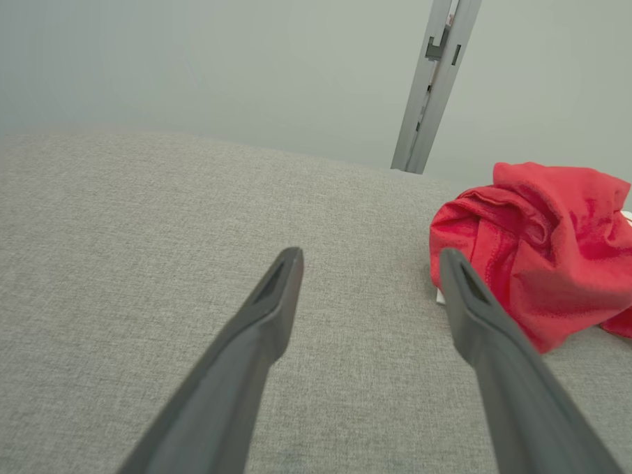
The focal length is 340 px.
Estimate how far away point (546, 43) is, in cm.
60.9
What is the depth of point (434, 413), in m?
0.179
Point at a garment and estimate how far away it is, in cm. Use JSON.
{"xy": [573, 264], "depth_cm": 18.5}
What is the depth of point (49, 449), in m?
0.135
